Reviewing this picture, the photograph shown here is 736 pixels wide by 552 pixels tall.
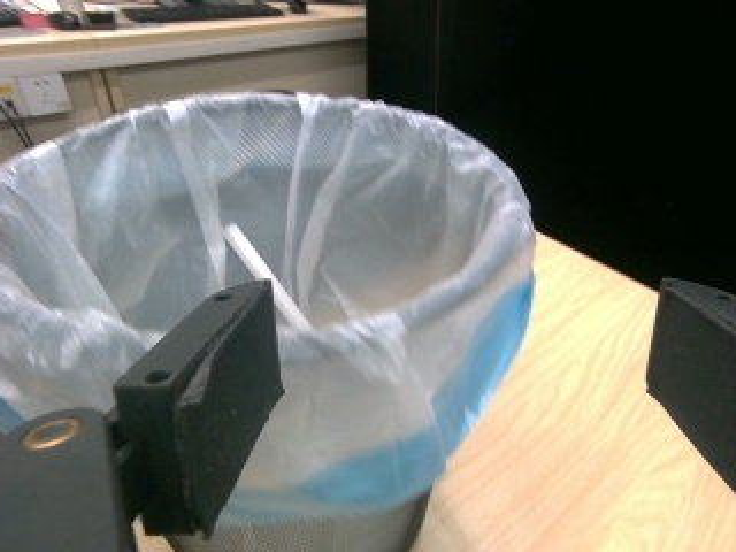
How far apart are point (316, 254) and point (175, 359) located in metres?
0.311

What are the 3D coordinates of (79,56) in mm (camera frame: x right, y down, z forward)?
(-686, -526, 1255)

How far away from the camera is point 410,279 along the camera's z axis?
35.2 centimetres

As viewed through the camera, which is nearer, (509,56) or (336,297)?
(336,297)

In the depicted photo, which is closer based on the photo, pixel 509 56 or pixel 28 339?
pixel 28 339

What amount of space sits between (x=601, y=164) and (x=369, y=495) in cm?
135.1

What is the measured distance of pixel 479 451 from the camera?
42.4 cm

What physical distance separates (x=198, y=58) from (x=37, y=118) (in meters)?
0.434

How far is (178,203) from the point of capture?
0.326 metres

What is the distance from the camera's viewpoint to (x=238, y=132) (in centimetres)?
33.2

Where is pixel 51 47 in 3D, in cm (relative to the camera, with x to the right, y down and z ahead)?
(-72.9, -53.1, 122.3)

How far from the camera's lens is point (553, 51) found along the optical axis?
127.2 cm

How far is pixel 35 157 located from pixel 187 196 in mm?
91

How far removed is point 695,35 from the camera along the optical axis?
102.9cm

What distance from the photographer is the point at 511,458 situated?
1.371 ft

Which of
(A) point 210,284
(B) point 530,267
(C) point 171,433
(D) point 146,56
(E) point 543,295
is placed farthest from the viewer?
(D) point 146,56

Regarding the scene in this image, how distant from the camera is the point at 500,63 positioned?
1385 millimetres
